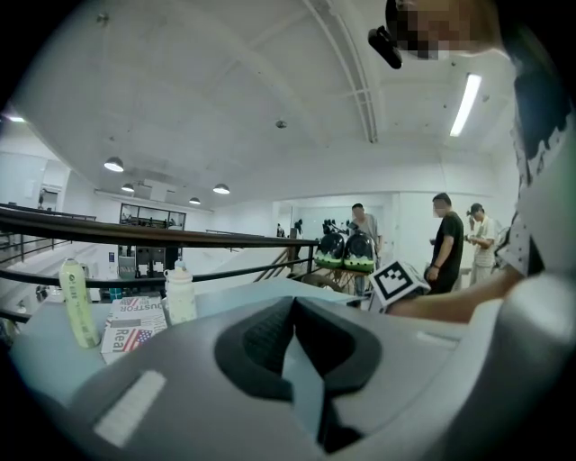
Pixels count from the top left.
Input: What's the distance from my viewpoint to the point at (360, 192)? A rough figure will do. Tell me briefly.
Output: 2.9 m or so.
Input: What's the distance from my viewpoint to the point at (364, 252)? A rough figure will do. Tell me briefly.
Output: 1.3 m or so.
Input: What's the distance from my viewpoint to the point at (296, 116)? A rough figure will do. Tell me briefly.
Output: 2.4 m or so.
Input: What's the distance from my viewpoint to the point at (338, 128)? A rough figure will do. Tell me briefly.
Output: 2.6 m or so.
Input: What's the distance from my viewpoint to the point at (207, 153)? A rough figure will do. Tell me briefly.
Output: 3.6 m or so.
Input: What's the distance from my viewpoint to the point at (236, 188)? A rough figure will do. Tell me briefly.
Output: 5.3 m or so.
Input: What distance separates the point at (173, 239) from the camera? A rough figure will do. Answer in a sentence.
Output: It's about 0.5 m away.
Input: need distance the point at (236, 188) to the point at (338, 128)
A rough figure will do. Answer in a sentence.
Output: My estimate is 4.4 m.
